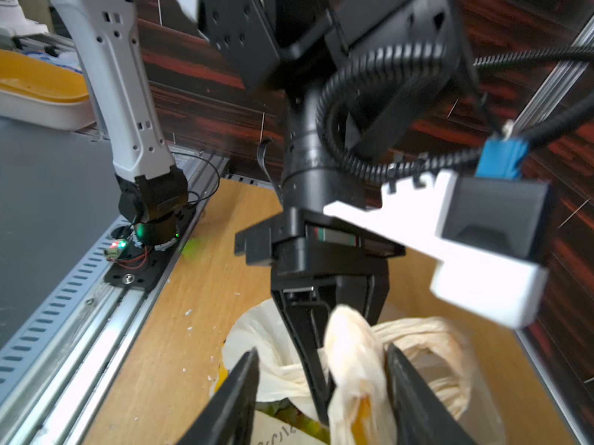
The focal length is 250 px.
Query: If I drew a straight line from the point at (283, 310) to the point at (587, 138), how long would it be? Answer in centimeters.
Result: ~71.0cm
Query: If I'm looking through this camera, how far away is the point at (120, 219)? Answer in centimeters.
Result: Roughly 50.8cm.
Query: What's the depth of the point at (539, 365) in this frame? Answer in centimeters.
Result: The point at (539, 365) sits about 47.6cm away.
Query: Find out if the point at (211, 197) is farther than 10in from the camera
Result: Yep.
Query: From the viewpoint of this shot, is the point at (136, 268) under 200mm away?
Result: Nope.
